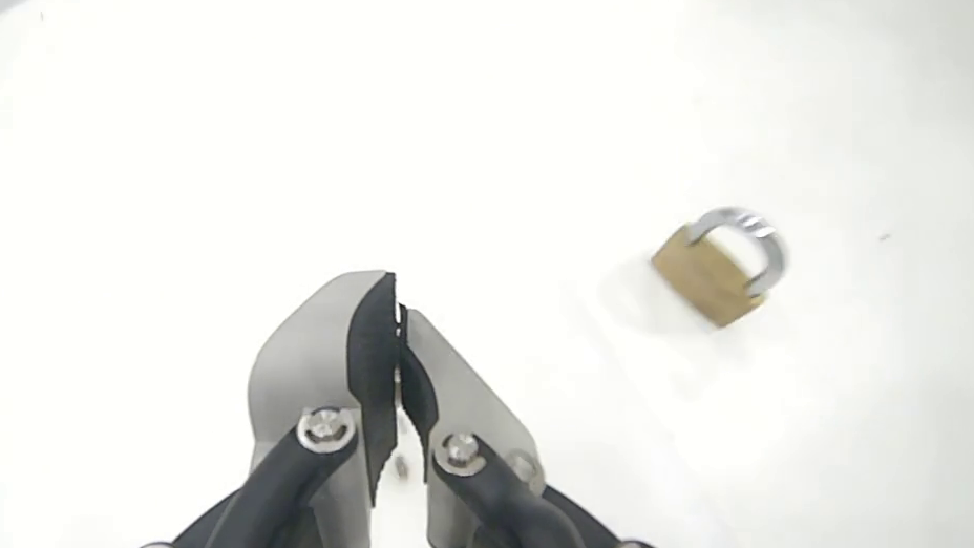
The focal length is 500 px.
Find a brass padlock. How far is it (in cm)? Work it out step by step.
Position in the image: (698, 269)
Endpoints: (689, 226), (765, 297)
Size in pixels = √((765 − 689)² + (297 − 226)²) = 104 px
True size ≈ 4.0 cm
Distance from the camera = focal length × true size ÷ size in pixels = 500 × 4.0 ÷ 104 = 19.2 cm
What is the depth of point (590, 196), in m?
0.251
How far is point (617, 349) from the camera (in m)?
0.228
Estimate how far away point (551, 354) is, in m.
0.230
